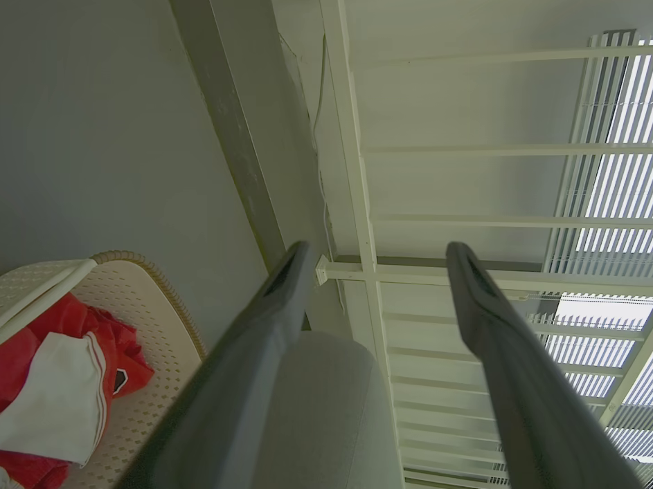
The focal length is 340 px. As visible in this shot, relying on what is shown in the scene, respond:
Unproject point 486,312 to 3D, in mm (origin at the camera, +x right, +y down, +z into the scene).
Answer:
(39, 17, 79)

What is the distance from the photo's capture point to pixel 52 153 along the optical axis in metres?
0.43

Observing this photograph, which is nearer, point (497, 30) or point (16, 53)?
point (16, 53)

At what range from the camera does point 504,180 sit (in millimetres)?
964

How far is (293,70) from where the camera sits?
0.85m

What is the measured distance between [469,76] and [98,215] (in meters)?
0.86

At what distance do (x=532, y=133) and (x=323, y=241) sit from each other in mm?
684

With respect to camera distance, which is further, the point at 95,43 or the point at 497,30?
the point at 497,30

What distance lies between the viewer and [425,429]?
4.859ft

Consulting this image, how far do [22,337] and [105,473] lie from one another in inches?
7.90

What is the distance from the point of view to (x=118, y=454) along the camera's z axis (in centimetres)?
45.2

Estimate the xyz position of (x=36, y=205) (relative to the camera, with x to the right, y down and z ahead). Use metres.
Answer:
(-0.335, -0.046, 0.417)

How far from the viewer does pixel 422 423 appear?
146.1cm

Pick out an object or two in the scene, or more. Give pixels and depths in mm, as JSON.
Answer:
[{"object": "basket", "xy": [156, 382], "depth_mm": 518}]

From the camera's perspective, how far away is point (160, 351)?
1.646 feet

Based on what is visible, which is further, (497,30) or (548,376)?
(497,30)

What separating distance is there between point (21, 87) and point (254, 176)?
1.313 ft

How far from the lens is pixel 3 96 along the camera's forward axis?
0.38 metres
